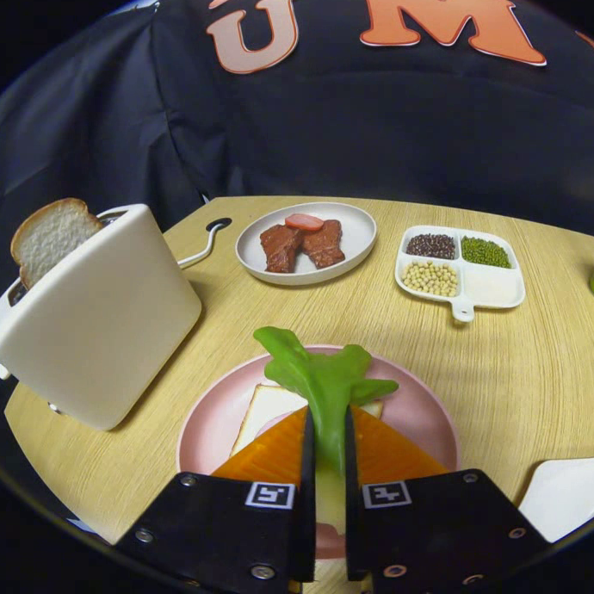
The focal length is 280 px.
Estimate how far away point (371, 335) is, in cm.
27.8
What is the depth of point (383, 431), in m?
0.11
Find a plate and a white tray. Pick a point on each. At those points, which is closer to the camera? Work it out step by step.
Plate: pixel (359, 225), depth ~ 42.5 cm
White tray: pixel (489, 285), depth ~ 28.9 cm
Compare the depths: 28.9 < 42.5
Closer to the camera: white tray
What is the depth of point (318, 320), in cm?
30.3
